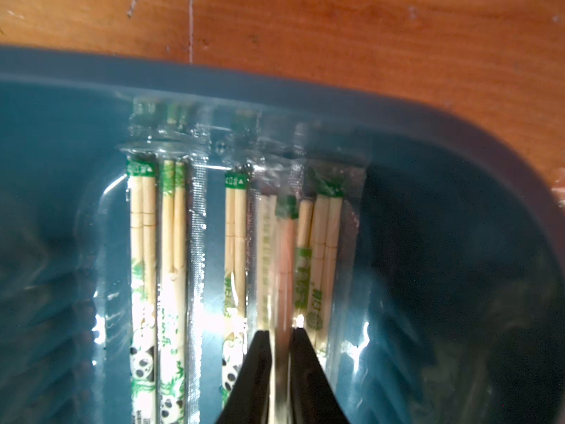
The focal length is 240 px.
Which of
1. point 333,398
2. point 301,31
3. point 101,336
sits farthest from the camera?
point 101,336

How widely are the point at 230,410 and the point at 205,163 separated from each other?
0.081m

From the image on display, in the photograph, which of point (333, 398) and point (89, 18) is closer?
point (333, 398)

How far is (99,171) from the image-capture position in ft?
0.331

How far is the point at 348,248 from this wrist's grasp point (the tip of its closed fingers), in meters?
0.047

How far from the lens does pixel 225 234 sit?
10.9 centimetres

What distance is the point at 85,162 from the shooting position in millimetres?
93

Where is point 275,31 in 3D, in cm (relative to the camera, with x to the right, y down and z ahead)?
(-0.3, -7.0, 9.7)

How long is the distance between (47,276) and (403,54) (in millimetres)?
172

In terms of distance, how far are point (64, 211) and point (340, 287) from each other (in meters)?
0.125

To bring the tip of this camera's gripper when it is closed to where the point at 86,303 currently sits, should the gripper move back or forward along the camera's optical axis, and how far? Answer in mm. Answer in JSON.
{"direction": "forward", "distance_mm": 18}

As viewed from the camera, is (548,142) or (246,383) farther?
(548,142)

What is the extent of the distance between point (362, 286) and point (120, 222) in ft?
0.380

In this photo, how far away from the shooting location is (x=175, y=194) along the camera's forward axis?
102 mm

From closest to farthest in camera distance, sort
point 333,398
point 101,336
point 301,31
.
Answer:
point 333,398 → point 301,31 → point 101,336

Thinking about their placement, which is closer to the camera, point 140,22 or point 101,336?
point 140,22

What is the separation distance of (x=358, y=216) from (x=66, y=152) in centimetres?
11.5

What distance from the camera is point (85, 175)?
3.89 inches

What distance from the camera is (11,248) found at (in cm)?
8.4

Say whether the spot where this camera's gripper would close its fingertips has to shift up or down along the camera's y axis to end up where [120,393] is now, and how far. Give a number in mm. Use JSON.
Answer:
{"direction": "down", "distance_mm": 39}

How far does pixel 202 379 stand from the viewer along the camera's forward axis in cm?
11.9

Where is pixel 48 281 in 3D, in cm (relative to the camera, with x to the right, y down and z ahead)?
(-9.9, 2.7, 10.0)

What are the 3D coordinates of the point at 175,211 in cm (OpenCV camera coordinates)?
(-4.6, 0.0, 10.3)

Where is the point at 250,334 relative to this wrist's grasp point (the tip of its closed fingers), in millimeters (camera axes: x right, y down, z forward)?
(-14, 4, 14)

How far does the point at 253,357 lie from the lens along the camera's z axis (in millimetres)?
79

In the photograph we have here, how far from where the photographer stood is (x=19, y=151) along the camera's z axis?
71 mm

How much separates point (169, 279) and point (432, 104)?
13.6 centimetres
